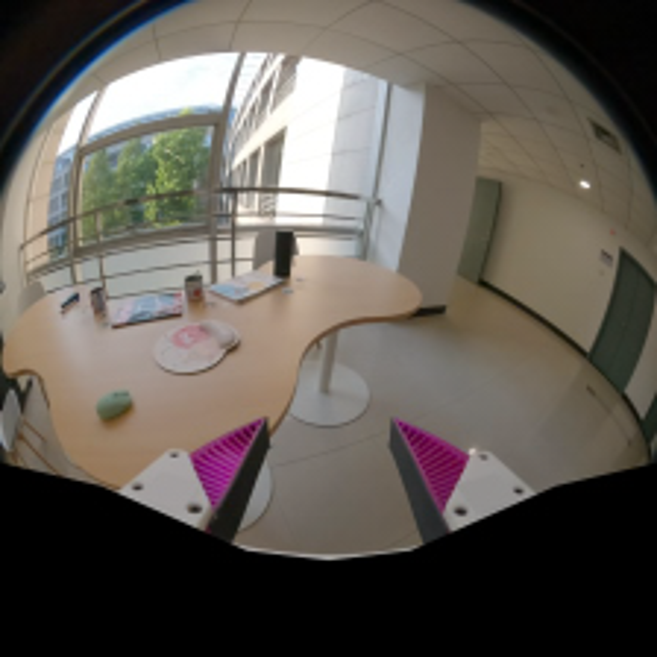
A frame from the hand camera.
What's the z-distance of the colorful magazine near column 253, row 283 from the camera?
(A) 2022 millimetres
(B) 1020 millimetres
B
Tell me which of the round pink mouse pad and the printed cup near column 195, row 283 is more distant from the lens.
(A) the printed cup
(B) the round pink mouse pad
A
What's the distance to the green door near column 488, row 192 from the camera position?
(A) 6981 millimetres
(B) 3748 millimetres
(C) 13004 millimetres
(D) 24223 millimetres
B
